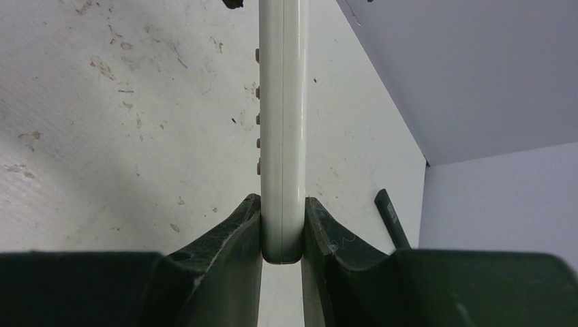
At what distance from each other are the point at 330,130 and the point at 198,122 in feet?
0.798

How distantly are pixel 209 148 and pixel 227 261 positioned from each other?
252mm

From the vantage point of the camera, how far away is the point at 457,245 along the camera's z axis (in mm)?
659

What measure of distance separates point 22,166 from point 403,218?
617 millimetres

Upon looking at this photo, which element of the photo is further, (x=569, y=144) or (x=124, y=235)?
(x=569, y=144)

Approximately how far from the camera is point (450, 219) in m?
0.713

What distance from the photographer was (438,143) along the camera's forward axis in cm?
80.0

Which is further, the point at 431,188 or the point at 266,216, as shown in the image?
the point at 431,188

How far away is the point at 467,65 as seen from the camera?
0.622 m

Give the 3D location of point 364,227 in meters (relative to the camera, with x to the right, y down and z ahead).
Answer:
(0.132, 0.109, 0.503)

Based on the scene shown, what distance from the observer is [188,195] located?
0.278m

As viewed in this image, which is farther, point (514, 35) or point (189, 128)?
point (514, 35)

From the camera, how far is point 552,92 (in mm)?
595

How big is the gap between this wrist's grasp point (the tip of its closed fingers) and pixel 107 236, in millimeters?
156

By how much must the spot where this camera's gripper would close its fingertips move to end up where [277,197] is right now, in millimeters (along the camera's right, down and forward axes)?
(0, -6, -43)

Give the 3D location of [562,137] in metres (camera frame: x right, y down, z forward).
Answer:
(0.618, -0.056, 0.655)

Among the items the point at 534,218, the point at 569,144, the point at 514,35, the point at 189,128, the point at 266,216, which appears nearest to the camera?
the point at 266,216

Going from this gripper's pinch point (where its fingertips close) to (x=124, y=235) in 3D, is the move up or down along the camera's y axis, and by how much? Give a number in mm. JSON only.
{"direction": "down", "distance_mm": 39}

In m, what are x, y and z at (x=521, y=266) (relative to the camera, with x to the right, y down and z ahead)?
(0.026, 0.011, 0.032)

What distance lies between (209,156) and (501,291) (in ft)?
0.958

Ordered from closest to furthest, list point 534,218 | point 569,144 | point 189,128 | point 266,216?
point 266,216, point 189,128, point 534,218, point 569,144

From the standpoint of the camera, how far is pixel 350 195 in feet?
1.607

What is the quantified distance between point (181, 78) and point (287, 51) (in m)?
0.231

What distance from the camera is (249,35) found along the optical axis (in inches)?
15.08

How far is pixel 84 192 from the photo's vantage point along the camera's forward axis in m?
0.217

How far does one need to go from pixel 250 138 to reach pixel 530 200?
0.645 m

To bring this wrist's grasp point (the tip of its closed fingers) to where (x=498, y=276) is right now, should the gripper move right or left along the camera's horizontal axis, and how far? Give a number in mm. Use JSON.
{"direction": "right", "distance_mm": 25}
